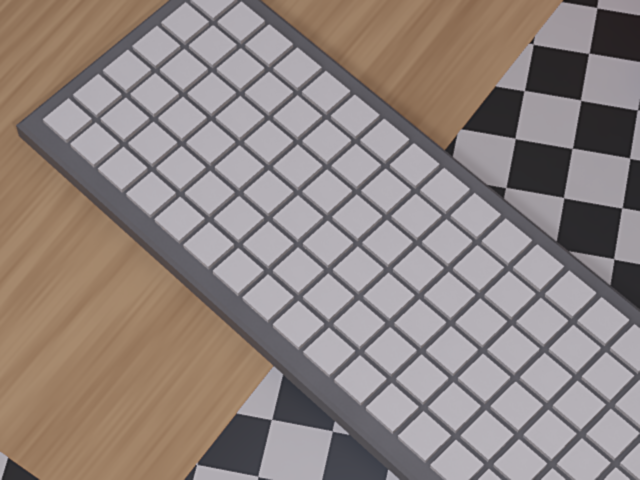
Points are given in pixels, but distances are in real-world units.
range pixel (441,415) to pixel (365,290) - 7.0cm
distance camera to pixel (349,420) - 86.0cm
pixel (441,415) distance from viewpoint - 85.7cm
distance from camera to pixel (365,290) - 88.9cm
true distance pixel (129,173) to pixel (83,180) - 2.2cm
